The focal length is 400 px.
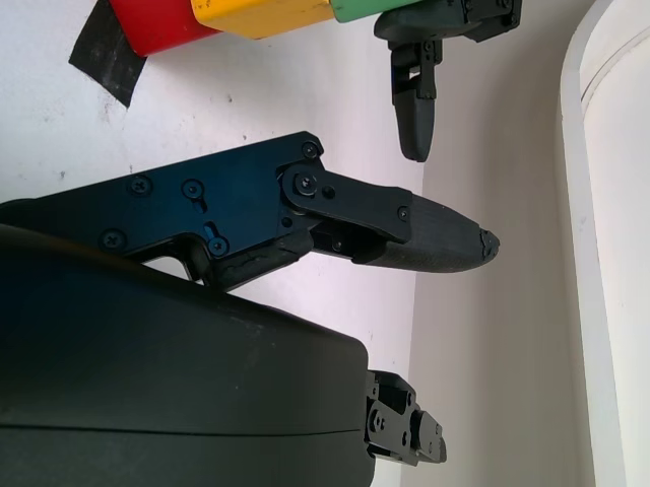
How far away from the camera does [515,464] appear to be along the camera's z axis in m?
0.620

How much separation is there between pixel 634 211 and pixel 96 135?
0.825 metres

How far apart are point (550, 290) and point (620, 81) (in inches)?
19.05

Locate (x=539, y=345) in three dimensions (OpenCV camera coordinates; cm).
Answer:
(35.4, 17.3, 68.1)

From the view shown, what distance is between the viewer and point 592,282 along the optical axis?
0.575 meters

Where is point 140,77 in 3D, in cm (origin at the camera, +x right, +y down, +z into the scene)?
(-9.3, -8.0, 19.0)

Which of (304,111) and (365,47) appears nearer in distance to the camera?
(304,111)

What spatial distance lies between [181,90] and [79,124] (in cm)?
6.6

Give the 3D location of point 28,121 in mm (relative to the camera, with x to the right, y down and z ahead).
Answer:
(-112, -45, 145)

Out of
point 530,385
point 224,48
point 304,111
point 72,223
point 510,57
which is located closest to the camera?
point 72,223

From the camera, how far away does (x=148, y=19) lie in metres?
0.172

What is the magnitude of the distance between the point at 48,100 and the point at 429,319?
69.5 cm

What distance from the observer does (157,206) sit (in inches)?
2.99

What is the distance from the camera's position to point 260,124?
0.931 ft

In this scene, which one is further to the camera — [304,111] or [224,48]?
[304,111]

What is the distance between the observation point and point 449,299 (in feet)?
2.468

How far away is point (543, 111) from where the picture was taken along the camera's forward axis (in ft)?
2.876

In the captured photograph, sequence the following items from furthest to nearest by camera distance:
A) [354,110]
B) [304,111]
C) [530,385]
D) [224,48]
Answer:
1. [530,385]
2. [354,110]
3. [304,111]
4. [224,48]

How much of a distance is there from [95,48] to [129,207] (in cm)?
13.8

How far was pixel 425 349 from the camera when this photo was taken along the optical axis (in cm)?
73.4

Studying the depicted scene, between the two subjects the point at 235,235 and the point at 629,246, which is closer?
the point at 235,235

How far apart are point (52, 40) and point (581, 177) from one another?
0.720 m

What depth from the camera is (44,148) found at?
5.91 inches
